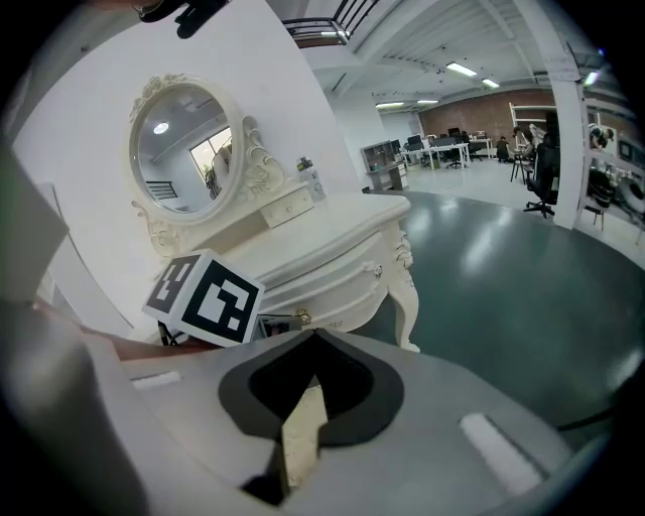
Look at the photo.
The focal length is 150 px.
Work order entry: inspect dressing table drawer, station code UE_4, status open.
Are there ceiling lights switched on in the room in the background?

Yes, several are lit.

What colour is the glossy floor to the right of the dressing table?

Dark grey-green

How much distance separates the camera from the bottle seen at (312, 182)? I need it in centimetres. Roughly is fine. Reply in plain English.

Somewhere near 54 cm.

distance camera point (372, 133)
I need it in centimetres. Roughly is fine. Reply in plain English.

303 cm.

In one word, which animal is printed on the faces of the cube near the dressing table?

None

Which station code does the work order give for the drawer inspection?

The station code given is UE_4.

